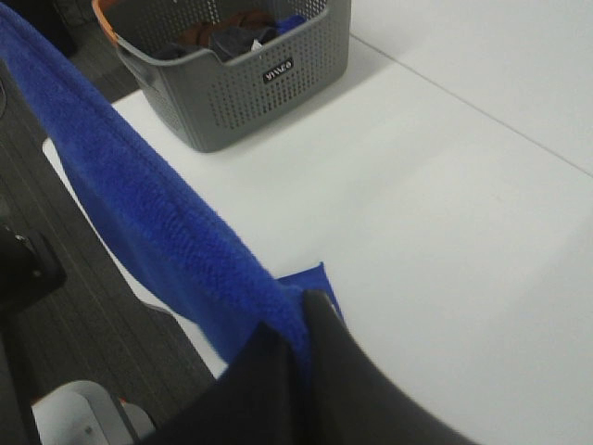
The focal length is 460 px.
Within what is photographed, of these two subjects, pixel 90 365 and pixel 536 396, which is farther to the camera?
pixel 90 365

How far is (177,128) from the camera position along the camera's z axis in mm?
722

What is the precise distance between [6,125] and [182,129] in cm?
194.3

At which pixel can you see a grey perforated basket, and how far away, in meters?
[241,73], 0.656 meters

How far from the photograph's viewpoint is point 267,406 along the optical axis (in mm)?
69

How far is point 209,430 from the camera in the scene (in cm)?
6.2

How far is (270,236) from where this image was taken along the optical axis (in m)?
0.65

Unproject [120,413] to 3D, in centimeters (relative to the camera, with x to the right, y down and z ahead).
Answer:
(-27.7, 32.7, 73.7)

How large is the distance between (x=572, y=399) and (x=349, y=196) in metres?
0.36

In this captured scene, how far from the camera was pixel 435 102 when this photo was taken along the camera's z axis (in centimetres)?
76.8

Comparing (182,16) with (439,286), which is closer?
(439,286)

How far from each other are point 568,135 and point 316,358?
0.74 meters

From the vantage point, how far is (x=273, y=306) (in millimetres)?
103

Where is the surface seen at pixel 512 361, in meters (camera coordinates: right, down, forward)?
(0.242, 0.173, 0.524)

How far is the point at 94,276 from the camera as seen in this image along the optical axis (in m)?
1.67

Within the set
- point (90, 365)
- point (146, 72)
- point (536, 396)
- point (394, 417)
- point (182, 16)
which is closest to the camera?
point (394, 417)

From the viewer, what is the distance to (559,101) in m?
0.74

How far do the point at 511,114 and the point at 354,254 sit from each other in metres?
0.35
